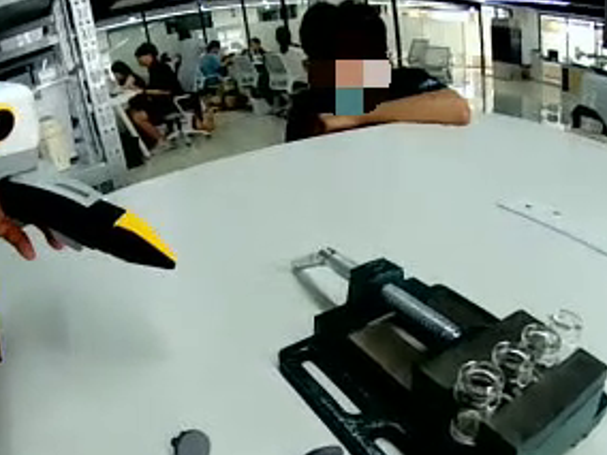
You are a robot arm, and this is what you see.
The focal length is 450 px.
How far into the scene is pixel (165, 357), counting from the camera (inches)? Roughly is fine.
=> roughly 11 in
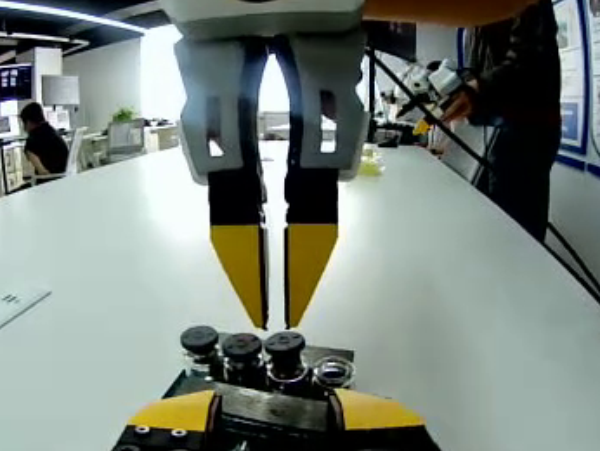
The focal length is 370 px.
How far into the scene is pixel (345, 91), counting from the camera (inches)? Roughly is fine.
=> roughly 5 in
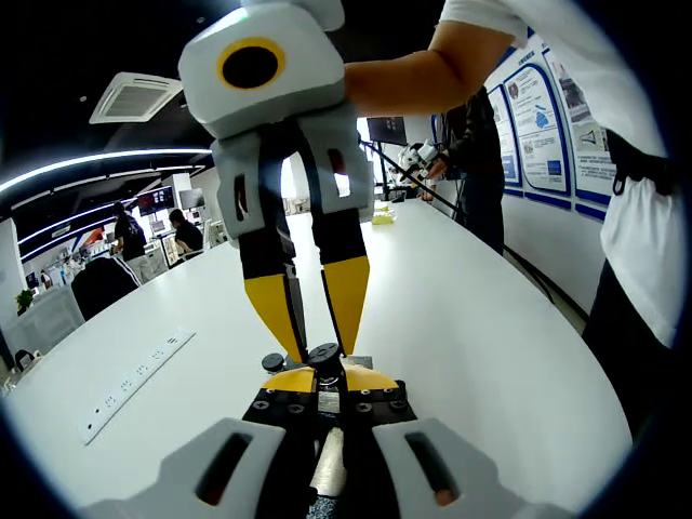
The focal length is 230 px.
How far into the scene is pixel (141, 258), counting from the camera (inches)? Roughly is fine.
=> roughly 78 in
